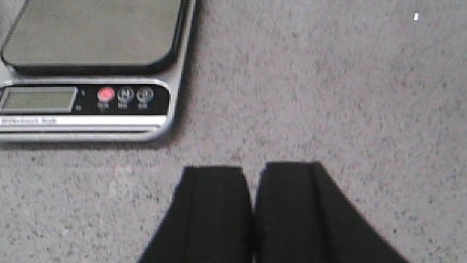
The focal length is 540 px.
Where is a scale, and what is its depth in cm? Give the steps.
Location: (95, 49)
Opposite edges: (2, 49), (187, 49)
Apparent span = 187 - 2 = 185 px
True span: about 14.3 cm
Depth = focal length * true span / apparent span = 540 * 14.3 / 185 = 41.7 cm
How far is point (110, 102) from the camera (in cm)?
39.7
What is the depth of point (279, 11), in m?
0.492
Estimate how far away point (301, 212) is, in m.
0.094
